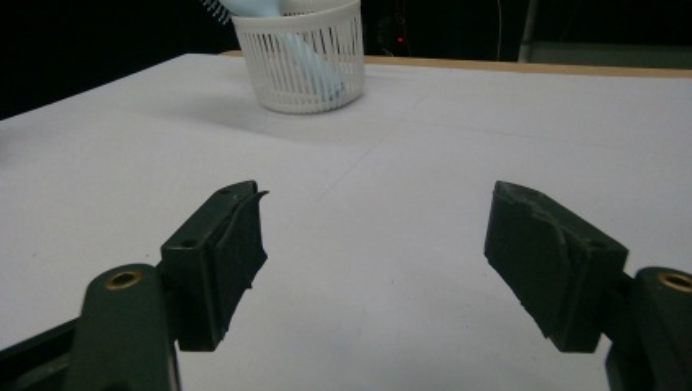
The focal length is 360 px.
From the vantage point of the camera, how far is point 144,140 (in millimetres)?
358

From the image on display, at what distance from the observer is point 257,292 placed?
0.18 meters

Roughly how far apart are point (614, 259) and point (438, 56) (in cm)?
183.3

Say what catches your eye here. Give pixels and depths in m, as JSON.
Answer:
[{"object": "basket", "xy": [302, 65], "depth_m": 0.324}]

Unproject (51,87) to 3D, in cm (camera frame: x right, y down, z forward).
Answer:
(-55.7, -20.5, 66.7)

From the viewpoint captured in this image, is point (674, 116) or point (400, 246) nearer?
point (400, 246)

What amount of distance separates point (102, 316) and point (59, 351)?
0.54 inches

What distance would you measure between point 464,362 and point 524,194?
3.39 inches

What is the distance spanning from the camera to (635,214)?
0.641 ft

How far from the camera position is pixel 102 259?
217 millimetres

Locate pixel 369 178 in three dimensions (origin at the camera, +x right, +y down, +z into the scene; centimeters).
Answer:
(1.7, -1.2, 25.4)

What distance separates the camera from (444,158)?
26.3cm

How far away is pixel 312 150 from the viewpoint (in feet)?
0.97

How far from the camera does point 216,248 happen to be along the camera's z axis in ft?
0.24

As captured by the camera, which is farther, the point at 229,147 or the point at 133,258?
the point at 229,147

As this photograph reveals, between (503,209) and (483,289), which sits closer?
(503,209)

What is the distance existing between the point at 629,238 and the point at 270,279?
18.9 centimetres

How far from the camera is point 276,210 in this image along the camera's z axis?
23.6 cm
